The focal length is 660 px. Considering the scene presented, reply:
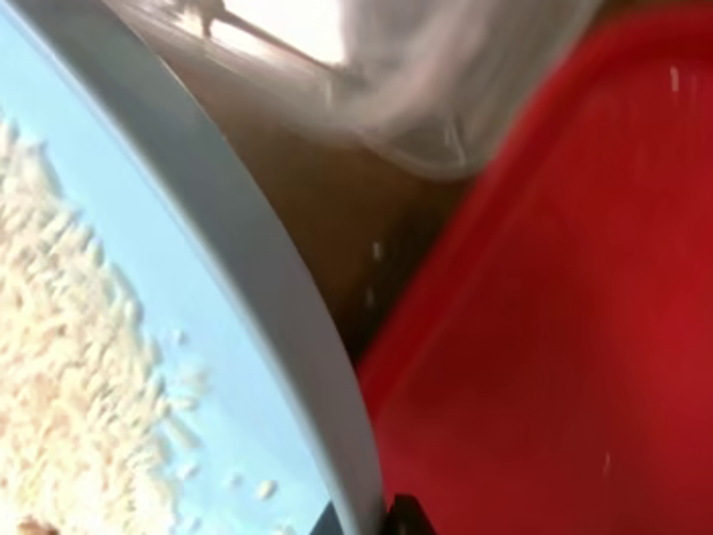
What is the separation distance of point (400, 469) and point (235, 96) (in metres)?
0.147

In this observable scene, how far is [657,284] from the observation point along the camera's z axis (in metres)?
0.209

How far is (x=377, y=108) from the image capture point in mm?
222

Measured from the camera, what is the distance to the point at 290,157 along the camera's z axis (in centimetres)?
23.4

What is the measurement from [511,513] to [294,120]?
0.524 feet

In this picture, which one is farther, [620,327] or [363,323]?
[363,323]

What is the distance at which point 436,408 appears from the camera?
0.765 feet

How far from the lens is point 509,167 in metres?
0.213

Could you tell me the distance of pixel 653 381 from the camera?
214 millimetres

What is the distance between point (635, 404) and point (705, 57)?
112 millimetres

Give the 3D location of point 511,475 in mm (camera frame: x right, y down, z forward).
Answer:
(55, 74, 230)

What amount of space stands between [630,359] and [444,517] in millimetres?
89

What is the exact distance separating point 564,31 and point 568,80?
0.049 ft

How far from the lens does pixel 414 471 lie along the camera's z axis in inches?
9.38

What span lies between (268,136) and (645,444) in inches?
6.61

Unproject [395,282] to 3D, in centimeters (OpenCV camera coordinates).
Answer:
(1.4, 0.6, 23.2)

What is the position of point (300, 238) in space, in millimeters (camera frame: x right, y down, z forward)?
(-20, -10, 238)

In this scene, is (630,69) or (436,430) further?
(436,430)

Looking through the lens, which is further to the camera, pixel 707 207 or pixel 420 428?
pixel 420 428

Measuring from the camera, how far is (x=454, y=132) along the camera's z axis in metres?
0.217

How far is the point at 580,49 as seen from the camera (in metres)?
0.203
